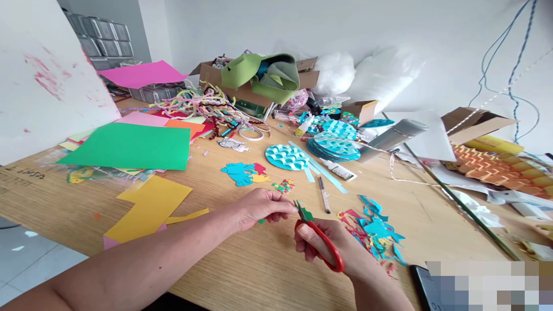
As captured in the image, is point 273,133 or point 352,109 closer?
point 273,133

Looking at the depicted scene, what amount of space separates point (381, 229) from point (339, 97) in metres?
0.82

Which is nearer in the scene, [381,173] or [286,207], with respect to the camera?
[286,207]

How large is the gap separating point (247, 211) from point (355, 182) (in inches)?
16.23

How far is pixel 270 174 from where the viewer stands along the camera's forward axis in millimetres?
414

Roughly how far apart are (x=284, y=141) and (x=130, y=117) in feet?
1.69

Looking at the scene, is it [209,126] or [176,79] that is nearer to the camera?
[209,126]

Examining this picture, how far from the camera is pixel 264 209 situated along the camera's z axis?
0.732ft

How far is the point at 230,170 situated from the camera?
0.38 meters

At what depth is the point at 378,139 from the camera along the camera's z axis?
1.911 feet

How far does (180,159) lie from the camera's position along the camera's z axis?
32.8 centimetres

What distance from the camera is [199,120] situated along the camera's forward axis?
476 mm

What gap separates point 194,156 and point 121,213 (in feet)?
0.69

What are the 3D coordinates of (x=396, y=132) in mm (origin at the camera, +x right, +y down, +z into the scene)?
(335, -88, 545)

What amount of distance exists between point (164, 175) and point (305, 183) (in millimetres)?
355

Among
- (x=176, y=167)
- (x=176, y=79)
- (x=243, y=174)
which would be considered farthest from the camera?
(x=176, y=79)

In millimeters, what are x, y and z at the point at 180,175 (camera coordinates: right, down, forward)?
(-219, 62, 309)

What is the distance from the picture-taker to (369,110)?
0.84 m

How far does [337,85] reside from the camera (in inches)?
33.31

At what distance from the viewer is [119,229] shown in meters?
0.19

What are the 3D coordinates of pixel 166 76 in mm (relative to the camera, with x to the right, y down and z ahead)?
(-430, -417, 525)

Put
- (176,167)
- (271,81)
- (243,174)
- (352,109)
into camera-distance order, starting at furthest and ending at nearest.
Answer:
(352,109) → (271,81) → (243,174) → (176,167)

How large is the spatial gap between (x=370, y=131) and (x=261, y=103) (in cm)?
54.6
